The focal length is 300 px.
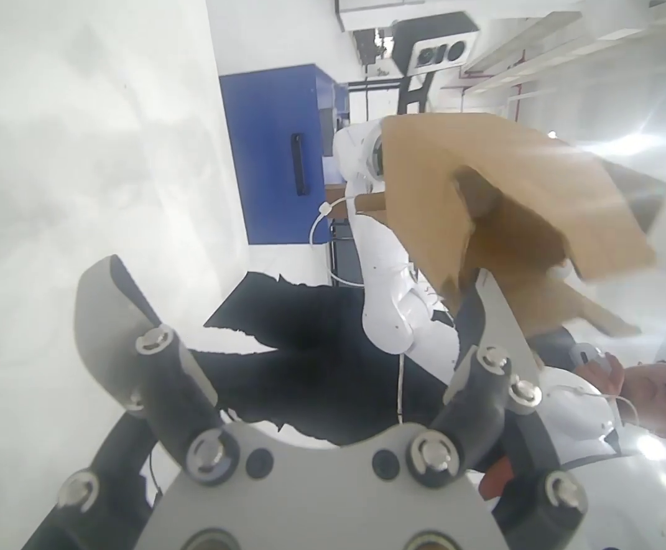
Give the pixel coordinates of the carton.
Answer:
(500,198)

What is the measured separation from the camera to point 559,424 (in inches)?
15.93

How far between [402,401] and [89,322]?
75.0 cm

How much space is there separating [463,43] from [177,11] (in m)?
0.40

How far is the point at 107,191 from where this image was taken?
0.951ft

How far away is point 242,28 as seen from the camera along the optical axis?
1996mm

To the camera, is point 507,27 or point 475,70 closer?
point 507,27

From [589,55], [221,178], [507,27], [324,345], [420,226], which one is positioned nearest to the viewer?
[420,226]

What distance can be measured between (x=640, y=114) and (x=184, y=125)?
5.79 meters

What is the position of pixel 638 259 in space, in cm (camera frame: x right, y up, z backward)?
(10.5, 0.5, -9.8)

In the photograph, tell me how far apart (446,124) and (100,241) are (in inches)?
12.85

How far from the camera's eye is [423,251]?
6.82 inches

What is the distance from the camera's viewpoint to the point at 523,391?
0.260 feet

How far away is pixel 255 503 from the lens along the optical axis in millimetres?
55

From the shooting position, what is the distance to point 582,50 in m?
4.17

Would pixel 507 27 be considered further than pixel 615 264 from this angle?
Yes

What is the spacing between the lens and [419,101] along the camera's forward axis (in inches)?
11.83

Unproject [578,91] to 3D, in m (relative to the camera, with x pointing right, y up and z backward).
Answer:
(4.097, 3.040, -4.592)
